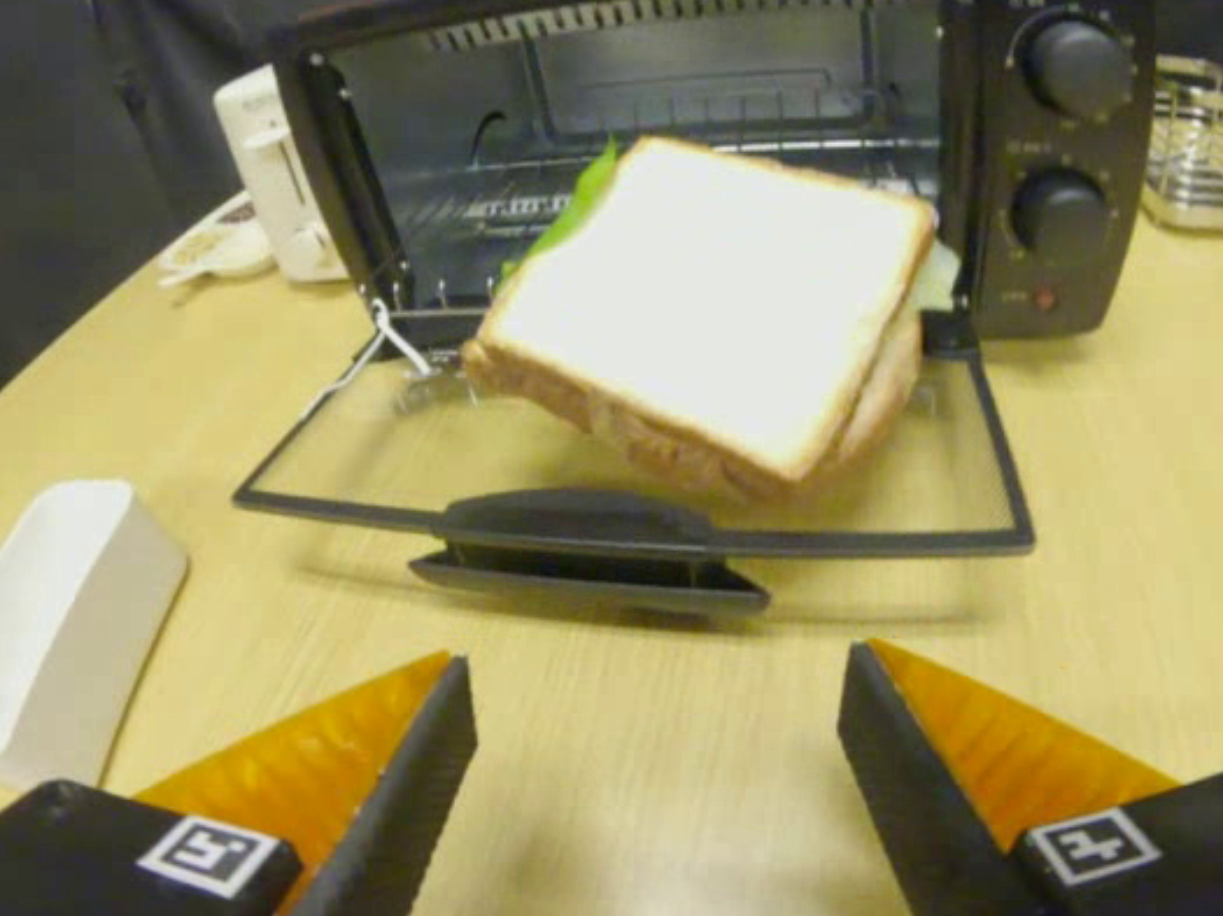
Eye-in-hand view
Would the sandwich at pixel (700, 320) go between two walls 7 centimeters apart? No
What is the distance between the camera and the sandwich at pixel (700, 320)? 7.5 inches
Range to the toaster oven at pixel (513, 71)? 16.7 inches
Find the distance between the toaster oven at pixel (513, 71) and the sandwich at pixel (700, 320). 12.8 inches
